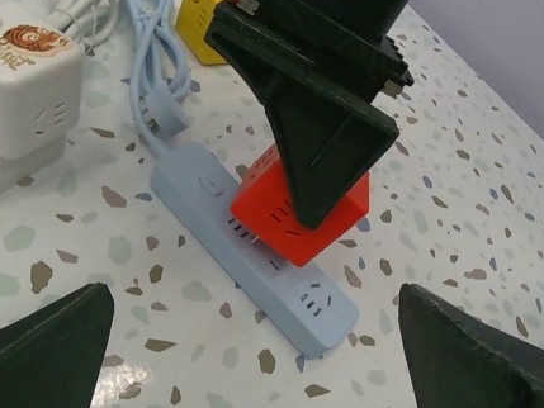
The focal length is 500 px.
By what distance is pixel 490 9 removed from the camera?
723 mm

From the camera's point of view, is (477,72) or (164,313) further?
(477,72)

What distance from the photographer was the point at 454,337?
10.1cm

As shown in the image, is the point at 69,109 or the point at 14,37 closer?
the point at 14,37

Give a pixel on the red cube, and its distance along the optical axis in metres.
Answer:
(299,241), 0.294 metres

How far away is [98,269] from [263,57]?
0.170 m

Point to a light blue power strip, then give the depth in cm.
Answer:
[304,303], 32.2 cm

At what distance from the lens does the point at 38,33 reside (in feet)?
0.885

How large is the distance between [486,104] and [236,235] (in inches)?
19.97

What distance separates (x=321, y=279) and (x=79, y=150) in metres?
0.192

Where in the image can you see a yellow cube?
(207, 18)

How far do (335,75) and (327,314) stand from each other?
0.159 m

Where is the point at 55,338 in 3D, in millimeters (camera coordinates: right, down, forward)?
(-48, 30, 110)

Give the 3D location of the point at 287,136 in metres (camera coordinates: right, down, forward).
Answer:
(0.008, -0.034, 0.251)

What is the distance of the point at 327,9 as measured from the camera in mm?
232

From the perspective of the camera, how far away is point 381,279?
402mm

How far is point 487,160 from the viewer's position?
1.944 ft

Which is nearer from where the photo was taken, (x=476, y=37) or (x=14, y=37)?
(x=14, y=37)

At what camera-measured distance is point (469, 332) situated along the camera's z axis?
99 mm

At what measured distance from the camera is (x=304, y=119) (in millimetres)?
244
